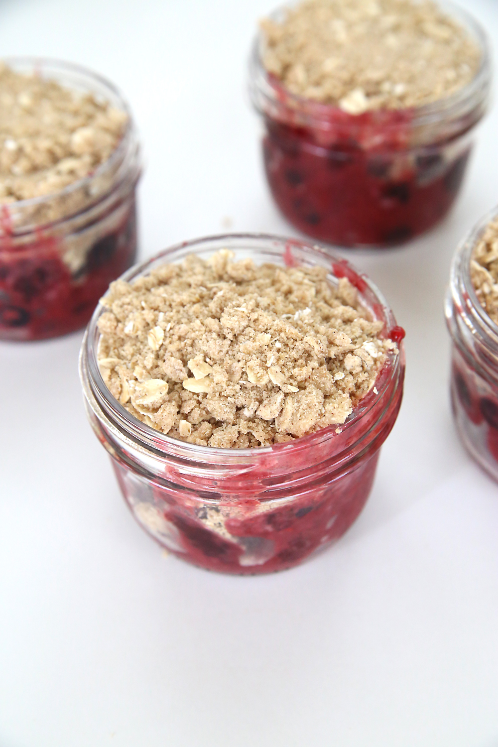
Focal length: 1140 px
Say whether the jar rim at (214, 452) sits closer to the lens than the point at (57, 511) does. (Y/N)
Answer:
Y.
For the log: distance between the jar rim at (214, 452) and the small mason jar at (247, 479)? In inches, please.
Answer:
Approximately 0.4 inches.
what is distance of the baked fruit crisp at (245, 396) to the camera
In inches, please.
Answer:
Approximately 10.6 inches.
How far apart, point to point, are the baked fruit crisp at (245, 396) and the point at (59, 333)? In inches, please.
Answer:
Approximately 4.5 inches.
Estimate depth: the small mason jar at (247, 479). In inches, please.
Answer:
Approximately 10.4 inches.
